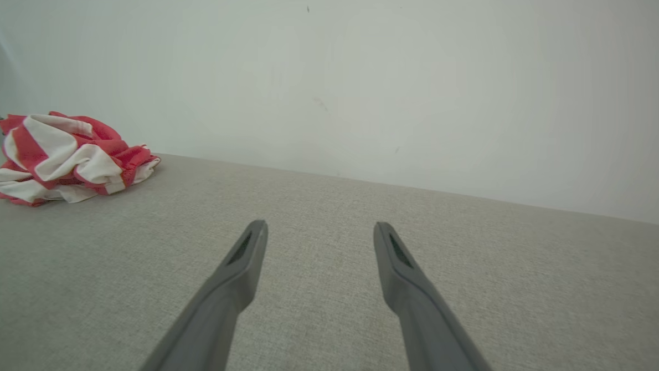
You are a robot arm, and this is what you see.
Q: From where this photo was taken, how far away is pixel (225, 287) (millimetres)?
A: 75 mm
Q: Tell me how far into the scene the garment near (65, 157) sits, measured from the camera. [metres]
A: 0.301 m
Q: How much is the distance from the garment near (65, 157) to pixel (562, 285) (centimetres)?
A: 51.6 cm
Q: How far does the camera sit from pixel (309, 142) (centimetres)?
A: 57.5 cm
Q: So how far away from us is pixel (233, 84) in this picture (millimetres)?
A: 568 mm
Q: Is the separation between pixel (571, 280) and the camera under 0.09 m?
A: no
